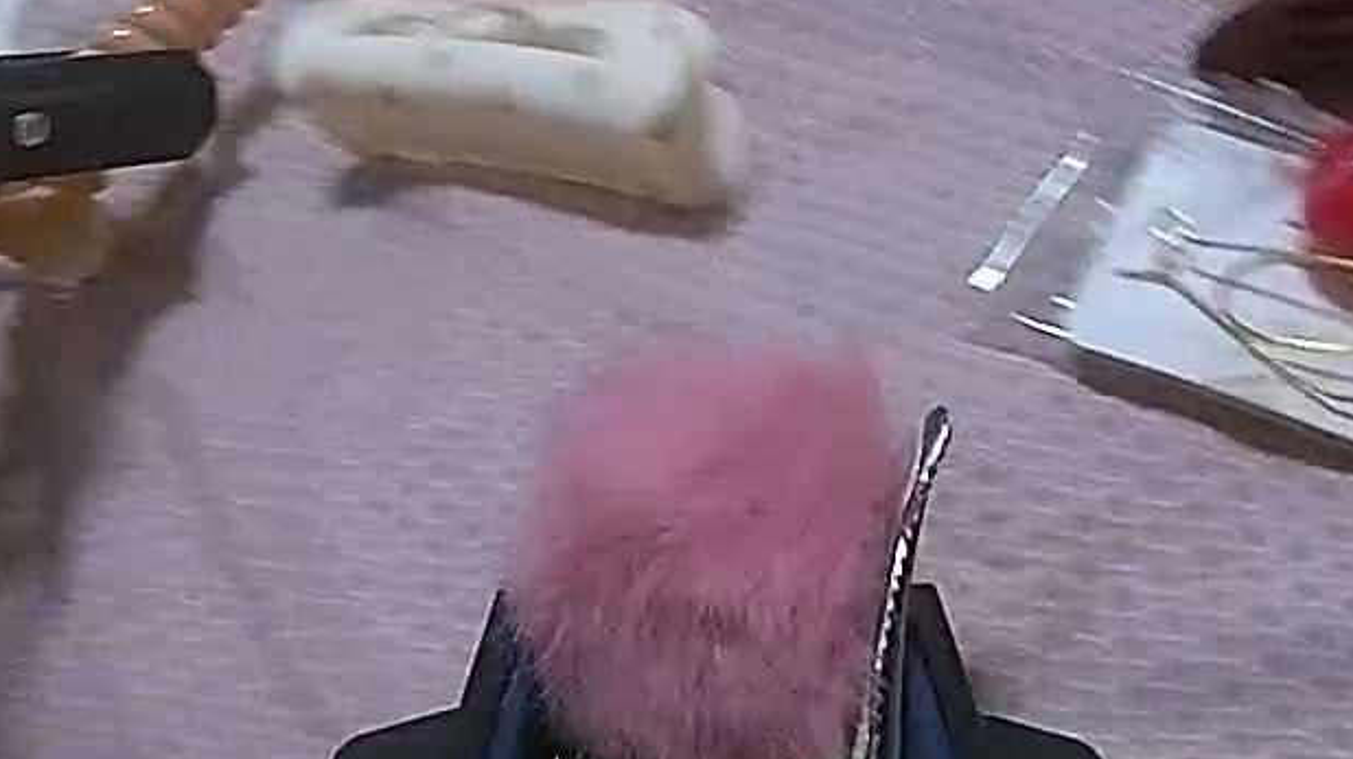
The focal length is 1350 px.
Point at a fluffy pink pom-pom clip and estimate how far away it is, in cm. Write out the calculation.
Pixel: (697, 578)
Edges: (524, 524), (877, 612)
Apparent size = sqrt((877 - 524)^2 + (612 - 524)^2) = 364 px
Actual size ≈ 2.9 cm
Depth = focal length * actual size / apparent size = 1350 * 2.9 / 364 = 10.8 cm
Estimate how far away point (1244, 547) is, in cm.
13.6
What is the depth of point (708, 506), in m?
0.100
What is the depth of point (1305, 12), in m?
0.157
